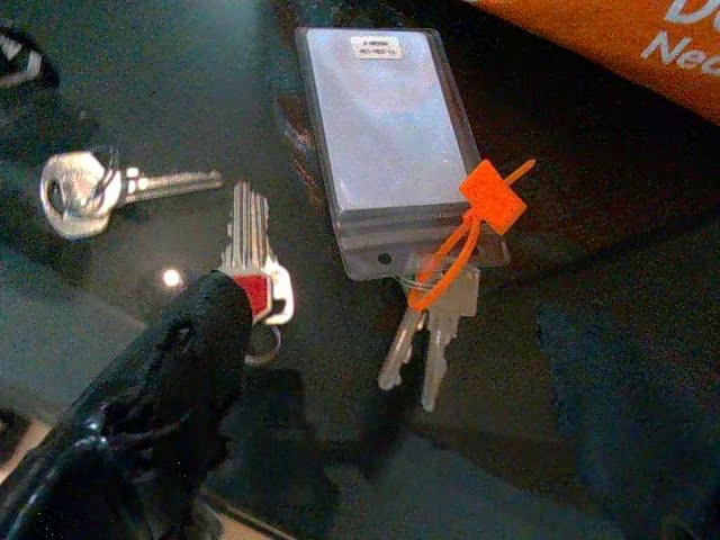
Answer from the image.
Is the orange tag at [496, 205] more than 1 inch in width?
no
